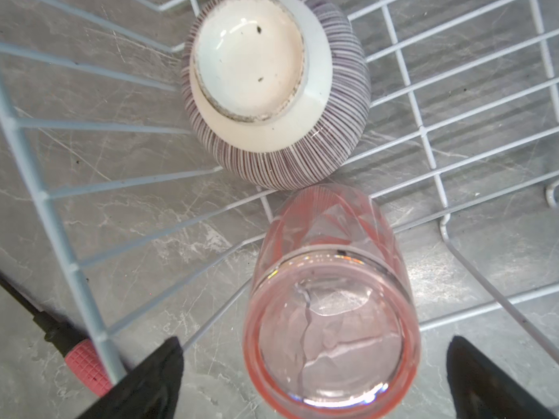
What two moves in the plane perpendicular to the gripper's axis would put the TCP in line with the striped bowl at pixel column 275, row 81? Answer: 16 millimeters left, then 78 millimeters up
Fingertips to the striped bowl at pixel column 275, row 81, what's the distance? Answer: 104 millimeters
